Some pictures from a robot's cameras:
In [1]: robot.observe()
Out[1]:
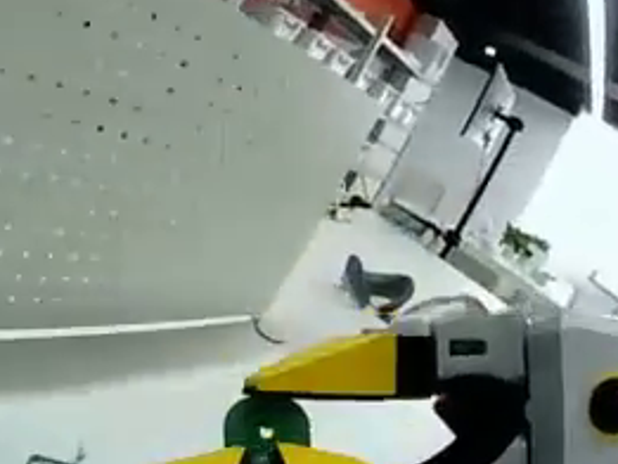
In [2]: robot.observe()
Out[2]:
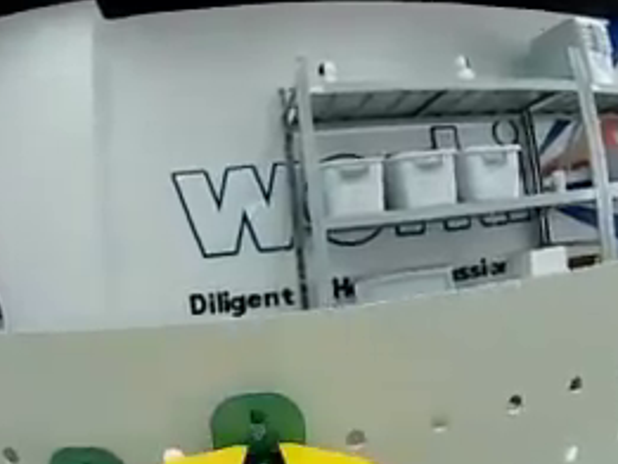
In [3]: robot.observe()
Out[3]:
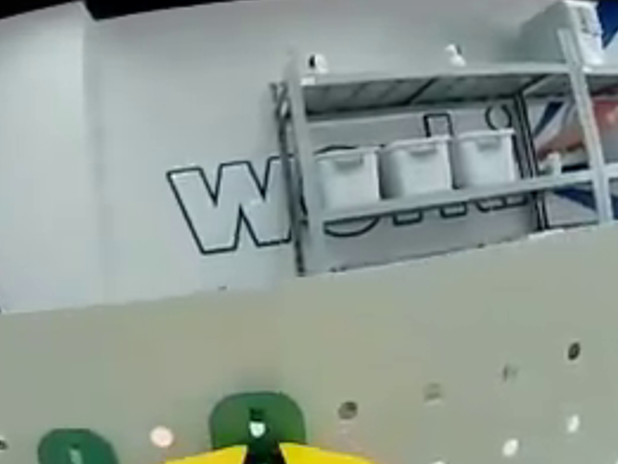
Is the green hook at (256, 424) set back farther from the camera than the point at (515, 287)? No
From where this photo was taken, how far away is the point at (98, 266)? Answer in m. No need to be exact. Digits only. 2.18
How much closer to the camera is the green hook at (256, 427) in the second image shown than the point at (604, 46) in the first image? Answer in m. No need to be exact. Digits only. 3.16
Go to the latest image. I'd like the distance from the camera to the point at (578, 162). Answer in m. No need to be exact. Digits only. 2.64
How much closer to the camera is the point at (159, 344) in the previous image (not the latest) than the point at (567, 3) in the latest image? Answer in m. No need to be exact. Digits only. 2.22
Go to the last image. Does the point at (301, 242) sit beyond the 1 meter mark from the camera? Yes
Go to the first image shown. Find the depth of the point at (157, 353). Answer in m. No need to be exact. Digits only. 0.54
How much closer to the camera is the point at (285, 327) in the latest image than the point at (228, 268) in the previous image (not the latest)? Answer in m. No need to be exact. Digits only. 2.38
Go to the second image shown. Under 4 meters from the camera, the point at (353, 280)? Yes
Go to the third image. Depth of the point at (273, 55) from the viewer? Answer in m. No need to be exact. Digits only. 2.63
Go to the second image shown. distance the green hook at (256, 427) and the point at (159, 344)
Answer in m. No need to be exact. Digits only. 0.03
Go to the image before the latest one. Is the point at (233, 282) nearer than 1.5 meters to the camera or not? No
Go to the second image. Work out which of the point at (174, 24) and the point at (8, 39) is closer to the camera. point at (8, 39)
